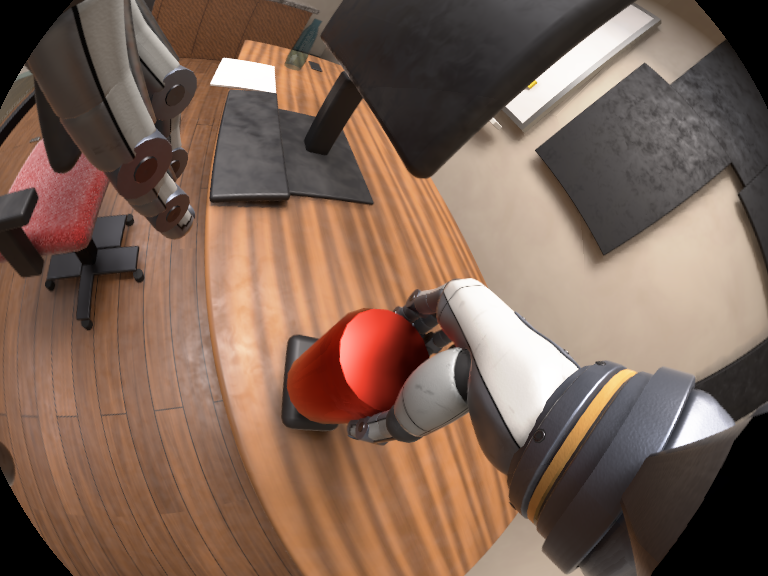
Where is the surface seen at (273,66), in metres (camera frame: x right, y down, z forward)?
(-0.438, -0.877, 0.673)

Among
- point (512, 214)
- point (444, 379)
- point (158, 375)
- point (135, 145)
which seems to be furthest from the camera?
point (512, 214)

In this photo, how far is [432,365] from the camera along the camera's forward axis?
99mm

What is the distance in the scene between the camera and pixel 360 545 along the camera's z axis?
0.776 feet

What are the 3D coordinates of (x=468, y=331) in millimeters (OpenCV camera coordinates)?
(34, 18, 99)

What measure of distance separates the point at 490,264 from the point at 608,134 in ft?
3.095

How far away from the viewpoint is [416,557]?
0.257 m

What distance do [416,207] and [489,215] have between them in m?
0.787

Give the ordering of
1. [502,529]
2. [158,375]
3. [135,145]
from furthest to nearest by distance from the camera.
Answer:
[158,375]
[502,529]
[135,145]

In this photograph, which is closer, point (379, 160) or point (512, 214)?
point (379, 160)

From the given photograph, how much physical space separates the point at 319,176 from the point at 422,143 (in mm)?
329

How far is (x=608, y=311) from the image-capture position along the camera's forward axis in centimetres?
83.1

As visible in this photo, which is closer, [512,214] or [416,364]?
[416,364]

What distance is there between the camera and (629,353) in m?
0.739

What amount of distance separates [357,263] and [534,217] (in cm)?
105.4

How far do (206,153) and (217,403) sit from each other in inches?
56.58

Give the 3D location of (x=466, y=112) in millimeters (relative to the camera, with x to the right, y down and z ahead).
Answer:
(83, -178, 207)

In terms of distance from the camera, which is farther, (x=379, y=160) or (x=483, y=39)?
(x=379, y=160)

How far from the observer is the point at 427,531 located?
0.294 metres

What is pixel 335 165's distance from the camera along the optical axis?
0.562 m

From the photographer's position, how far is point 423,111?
9.65 inches

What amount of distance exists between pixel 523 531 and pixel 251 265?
138.6 cm

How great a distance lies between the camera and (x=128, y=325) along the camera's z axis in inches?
25.53
